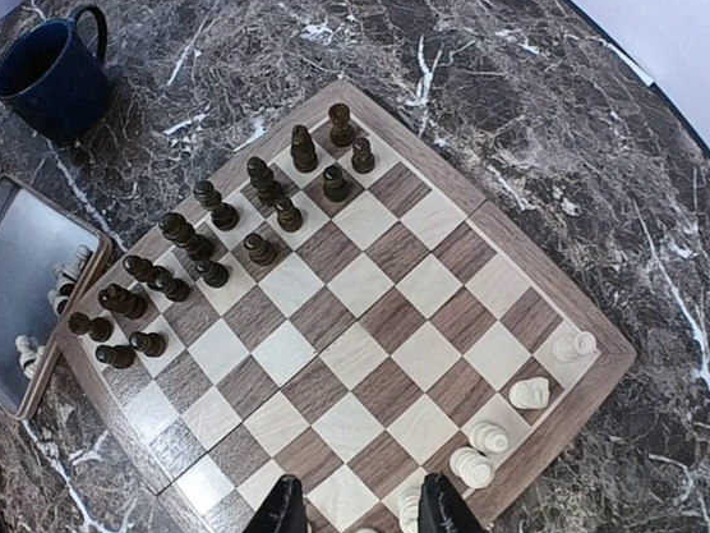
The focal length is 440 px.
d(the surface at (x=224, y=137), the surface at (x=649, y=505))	0.429m.
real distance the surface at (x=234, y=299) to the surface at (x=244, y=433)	0.082m.
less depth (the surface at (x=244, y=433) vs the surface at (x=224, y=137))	The surface at (x=244, y=433).
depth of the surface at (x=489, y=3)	0.359m.
